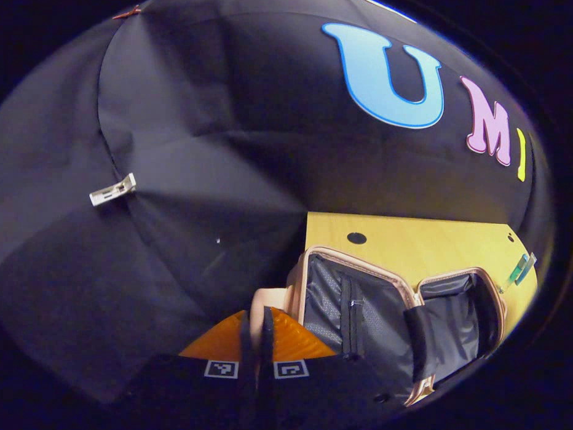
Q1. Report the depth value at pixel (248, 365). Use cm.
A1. 6

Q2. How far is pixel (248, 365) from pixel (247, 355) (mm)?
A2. 10

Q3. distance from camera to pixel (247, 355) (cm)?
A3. 7

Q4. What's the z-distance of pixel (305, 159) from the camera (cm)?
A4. 41

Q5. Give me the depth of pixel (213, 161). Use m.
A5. 0.36

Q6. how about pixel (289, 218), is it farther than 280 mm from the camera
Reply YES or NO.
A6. YES.

